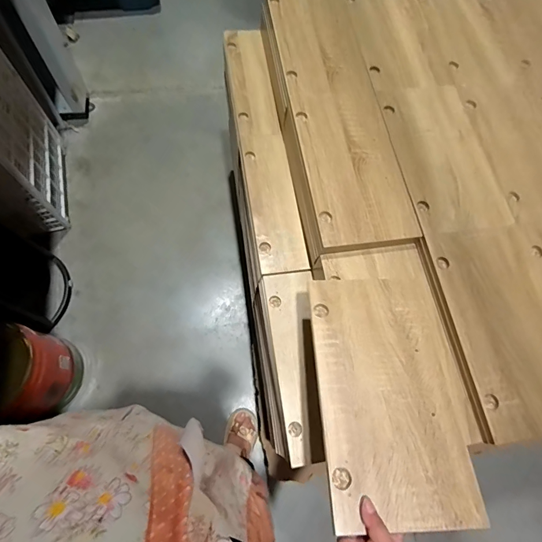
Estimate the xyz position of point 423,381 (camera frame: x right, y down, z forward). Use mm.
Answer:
(232, 167, 534)

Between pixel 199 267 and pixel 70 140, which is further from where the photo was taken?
pixel 70 140

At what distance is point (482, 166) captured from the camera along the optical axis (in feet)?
2.38

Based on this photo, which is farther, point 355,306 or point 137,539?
point 355,306

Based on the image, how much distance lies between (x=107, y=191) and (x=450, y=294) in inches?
53.23

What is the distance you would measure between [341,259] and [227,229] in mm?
815

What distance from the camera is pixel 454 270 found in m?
0.64

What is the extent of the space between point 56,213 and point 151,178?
38.7 centimetres

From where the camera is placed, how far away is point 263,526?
1.472 feet

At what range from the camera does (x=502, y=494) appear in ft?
3.98

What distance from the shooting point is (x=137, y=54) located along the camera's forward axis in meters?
1.85

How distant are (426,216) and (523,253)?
190mm

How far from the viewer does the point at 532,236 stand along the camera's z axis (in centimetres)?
67.9

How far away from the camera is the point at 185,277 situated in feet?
4.54

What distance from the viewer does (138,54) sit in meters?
1.85

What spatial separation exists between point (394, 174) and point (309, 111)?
0.737 feet

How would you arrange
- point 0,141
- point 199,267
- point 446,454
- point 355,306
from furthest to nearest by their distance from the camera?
point 199,267 → point 0,141 → point 355,306 → point 446,454

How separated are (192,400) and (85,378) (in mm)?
360

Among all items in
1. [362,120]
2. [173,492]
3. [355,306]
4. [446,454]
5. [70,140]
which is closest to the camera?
[173,492]

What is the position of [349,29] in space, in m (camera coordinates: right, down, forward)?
(0.190, -0.581, 0.849)

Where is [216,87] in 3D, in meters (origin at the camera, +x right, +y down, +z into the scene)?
(-0.238, -0.809, 1.554)

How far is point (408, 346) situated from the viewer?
0.56 metres

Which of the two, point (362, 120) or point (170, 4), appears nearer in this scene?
point (362, 120)
